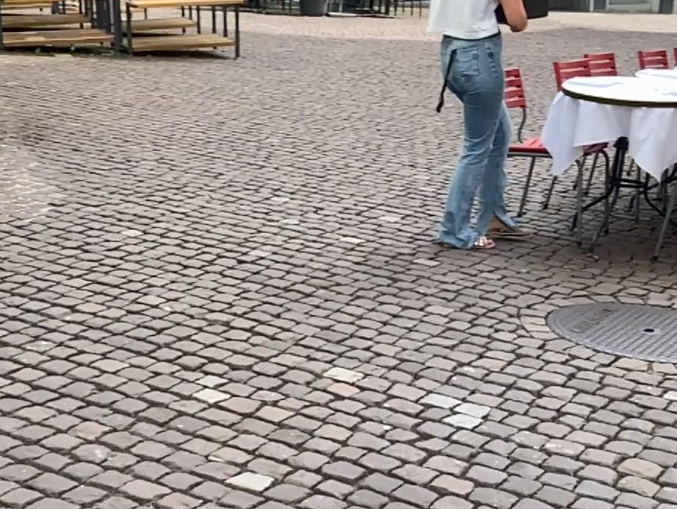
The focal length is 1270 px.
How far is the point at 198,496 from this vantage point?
3177 mm

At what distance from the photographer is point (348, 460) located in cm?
350

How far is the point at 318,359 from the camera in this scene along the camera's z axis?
4.33 metres

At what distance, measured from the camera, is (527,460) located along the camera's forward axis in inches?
142

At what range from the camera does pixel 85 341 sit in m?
4.30
